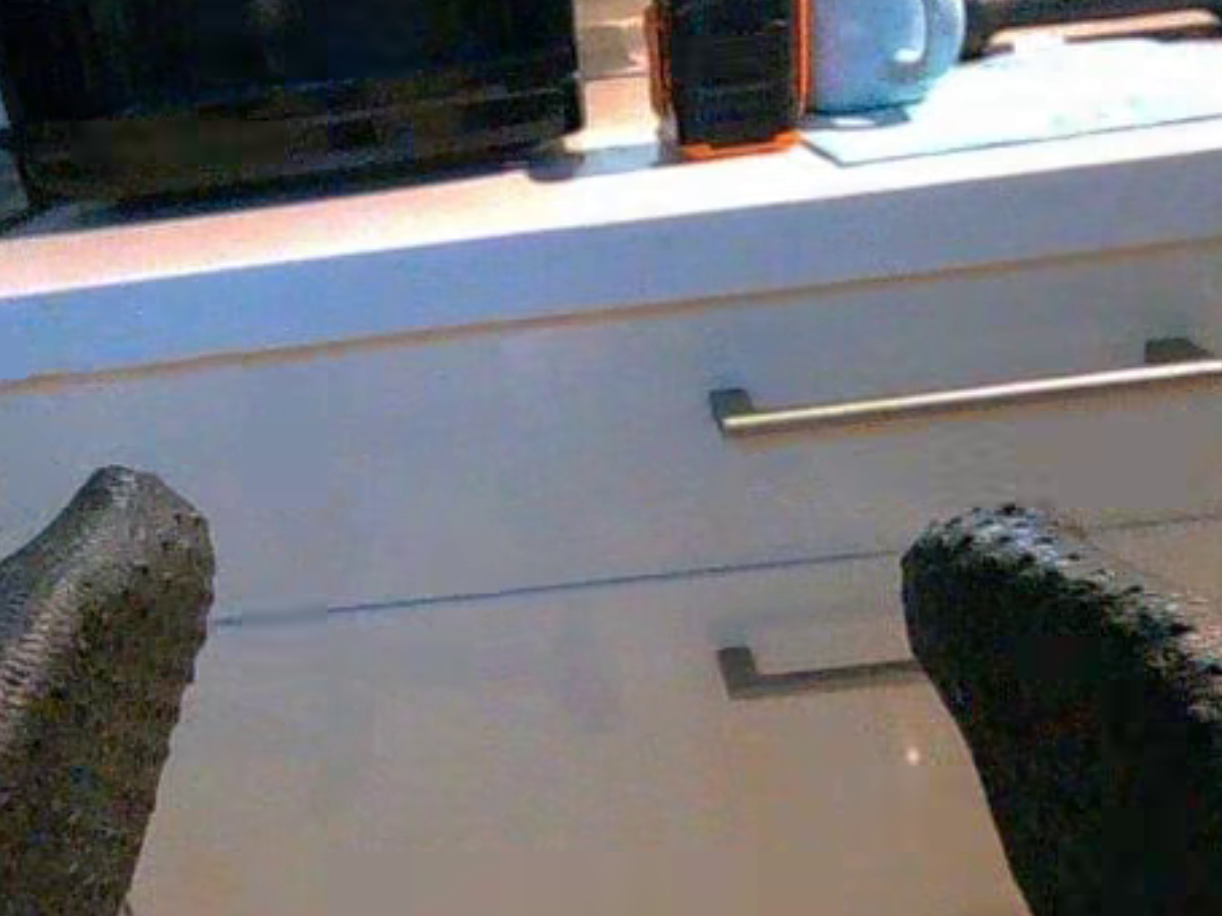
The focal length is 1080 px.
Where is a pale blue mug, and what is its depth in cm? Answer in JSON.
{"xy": [884, 1], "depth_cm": 48.2}
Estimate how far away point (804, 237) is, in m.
0.382
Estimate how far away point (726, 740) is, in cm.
46.8
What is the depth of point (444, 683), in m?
0.458
